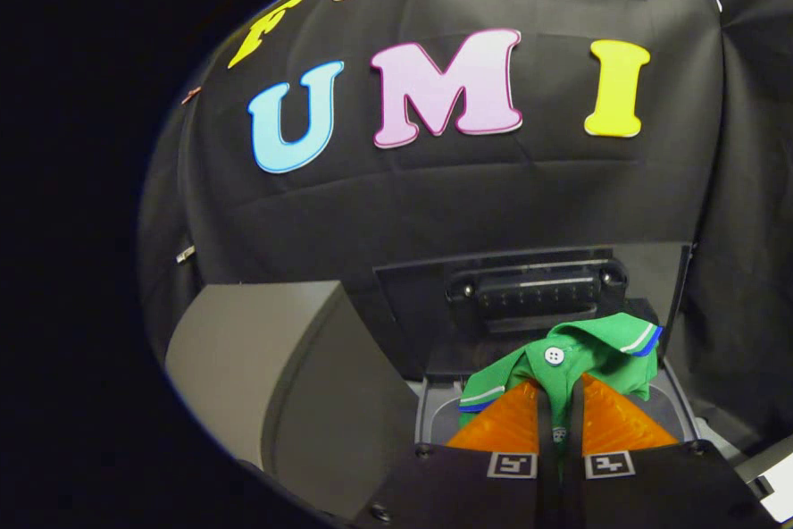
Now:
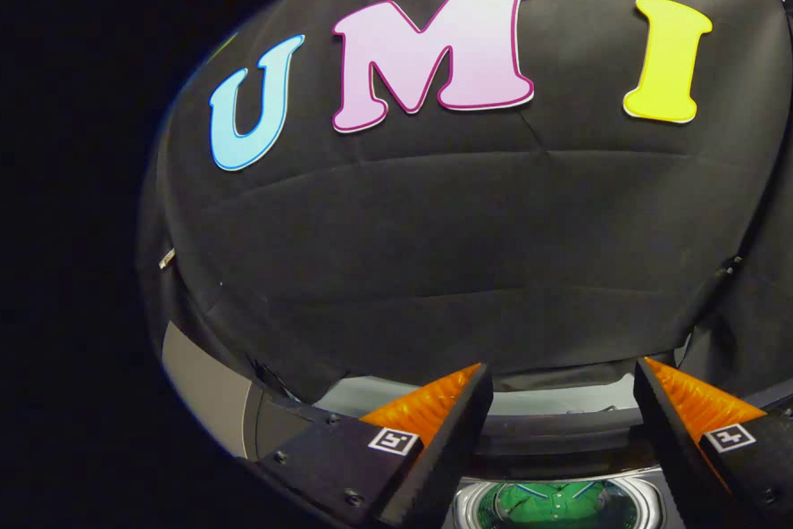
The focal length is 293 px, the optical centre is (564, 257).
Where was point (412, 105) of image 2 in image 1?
[437, 129]
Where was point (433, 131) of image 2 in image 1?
[450, 148]
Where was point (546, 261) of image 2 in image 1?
[535, 247]
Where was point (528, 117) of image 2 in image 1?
[518, 138]
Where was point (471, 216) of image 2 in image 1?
[479, 211]
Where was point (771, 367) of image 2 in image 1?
[740, 335]
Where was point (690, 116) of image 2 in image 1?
[636, 131]
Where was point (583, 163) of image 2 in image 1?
[558, 170]
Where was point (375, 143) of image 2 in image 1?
[406, 155]
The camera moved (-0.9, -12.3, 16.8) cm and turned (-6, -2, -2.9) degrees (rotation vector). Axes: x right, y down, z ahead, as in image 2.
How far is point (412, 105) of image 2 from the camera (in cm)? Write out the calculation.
Same point in image 1: (437, 129)
Lens distortion: too large to triangulate
Estimated depth ≈ 35.2 cm
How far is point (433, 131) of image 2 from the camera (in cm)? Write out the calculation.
Same point in image 1: (450, 148)
Lens distortion: too large to triangulate
Estimated depth ≈ 39.1 cm
